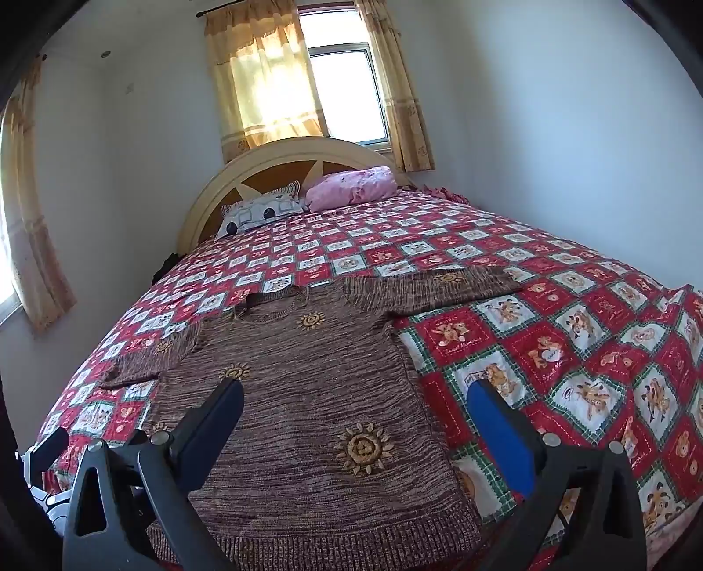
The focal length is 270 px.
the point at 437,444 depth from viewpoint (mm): 231
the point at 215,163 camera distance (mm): 1640
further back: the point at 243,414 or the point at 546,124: point at 546,124
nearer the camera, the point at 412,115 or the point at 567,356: point at 567,356
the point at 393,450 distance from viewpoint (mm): 237
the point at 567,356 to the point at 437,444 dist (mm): 211
